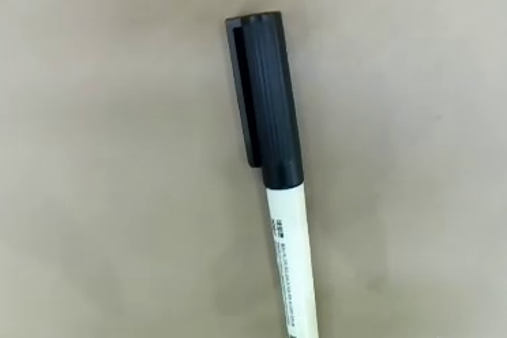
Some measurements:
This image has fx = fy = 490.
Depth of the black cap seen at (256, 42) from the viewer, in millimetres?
130 millimetres
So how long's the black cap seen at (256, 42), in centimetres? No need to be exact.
5 centimetres
